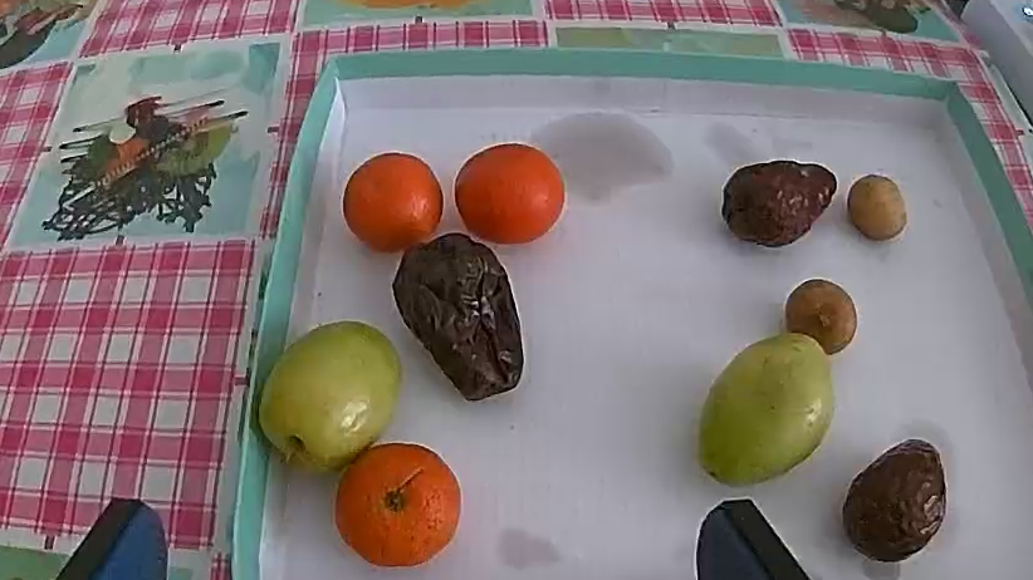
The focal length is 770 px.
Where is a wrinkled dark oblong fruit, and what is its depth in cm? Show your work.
Location: (460, 315)
Endpoints: (429, 240), (497, 394)
Apparent size = sqrt((497 - 429)^2 + (394 - 240)^2) = 168 px
Physical size ≈ 5.4 cm
Distance from the camera = focal length * physical size / apparent size = 770 * 5.4 / 168 = 24.8 cm
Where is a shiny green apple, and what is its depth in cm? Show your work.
Location: (331, 396)
Endpoints: (292, 461), (370, 326)
Apparent size = sqrt((370 - 292)^2 + (461 - 326)^2) = 156 px
Physical size ≈ 4.7 cm
Distance from the camera = focal length * physical size / apparent size = 770 * 4.7 / 156 = 23.2 cm
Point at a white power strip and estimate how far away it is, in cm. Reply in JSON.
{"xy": [1031, 68], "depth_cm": 31.0}
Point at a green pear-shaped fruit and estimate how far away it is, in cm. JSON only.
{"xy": [763, 408], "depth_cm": 20.7}
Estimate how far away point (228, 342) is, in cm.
27.4
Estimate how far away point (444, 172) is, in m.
0.305
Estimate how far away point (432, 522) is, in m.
0.207
